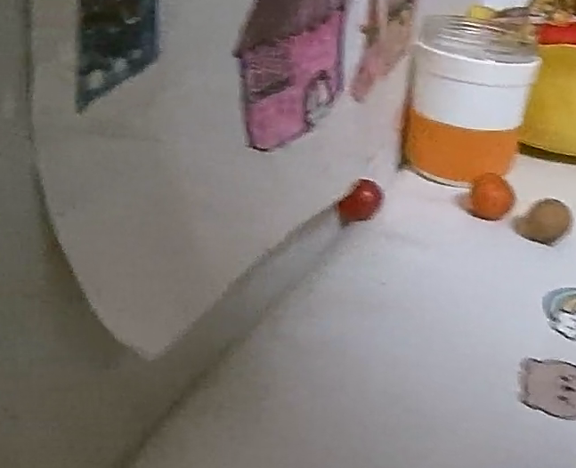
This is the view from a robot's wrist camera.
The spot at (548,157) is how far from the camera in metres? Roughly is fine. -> 0.51 m.
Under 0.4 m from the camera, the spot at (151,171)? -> Yes.
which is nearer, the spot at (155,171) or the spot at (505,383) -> The spot at (155,171).
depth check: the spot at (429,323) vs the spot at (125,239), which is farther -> The spot at (429,323).
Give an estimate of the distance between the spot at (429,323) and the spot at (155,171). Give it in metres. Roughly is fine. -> 0.15 m.
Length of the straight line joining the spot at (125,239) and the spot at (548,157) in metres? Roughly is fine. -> 0.41 m.
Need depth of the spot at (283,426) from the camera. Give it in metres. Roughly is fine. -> 0.23 m.
